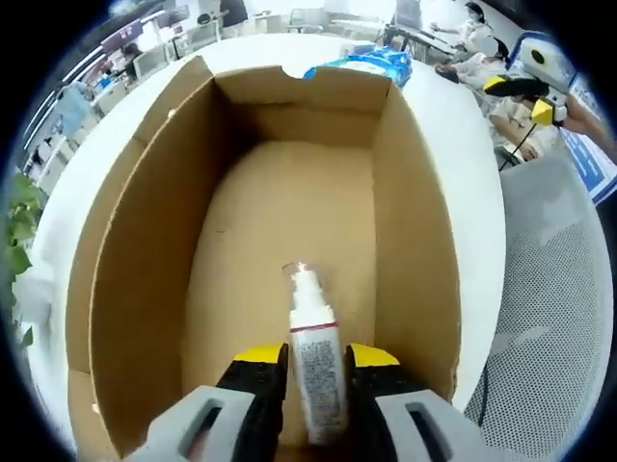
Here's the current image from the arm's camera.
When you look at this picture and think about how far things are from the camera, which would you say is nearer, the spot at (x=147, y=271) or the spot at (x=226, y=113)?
Should be the spot at (x=147, y=271).
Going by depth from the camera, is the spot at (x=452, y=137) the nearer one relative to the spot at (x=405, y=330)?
No
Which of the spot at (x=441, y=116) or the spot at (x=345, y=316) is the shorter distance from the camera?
The spot at (x=345, y=316) is closest.
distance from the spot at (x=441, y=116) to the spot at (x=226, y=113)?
Estimated: 33.4 centimeters.
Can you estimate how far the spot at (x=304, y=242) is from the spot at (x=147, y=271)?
~11.8 centimeters
